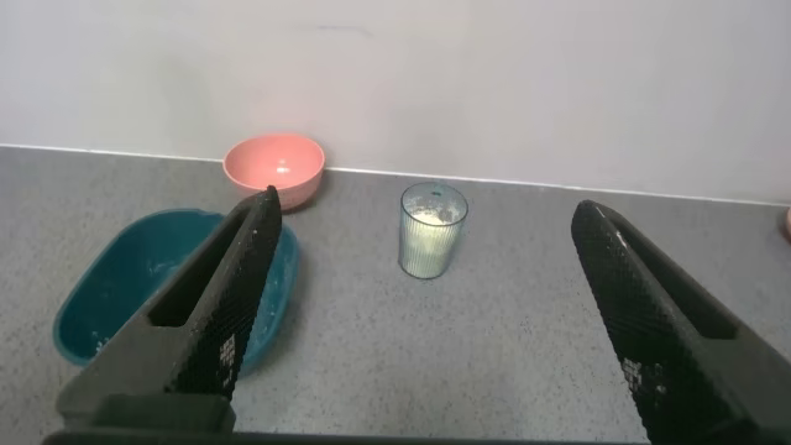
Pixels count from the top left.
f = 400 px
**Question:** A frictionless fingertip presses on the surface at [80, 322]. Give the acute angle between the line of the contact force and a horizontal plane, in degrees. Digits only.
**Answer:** 13

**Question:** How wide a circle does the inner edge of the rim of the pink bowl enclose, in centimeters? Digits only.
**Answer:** 13.5

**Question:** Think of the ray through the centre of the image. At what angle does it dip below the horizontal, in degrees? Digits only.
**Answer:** 42

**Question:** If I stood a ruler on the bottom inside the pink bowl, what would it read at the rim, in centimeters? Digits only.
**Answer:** 5.9

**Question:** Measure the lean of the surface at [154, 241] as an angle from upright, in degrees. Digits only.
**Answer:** 15

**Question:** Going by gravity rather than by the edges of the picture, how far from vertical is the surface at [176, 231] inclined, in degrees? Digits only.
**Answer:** 15

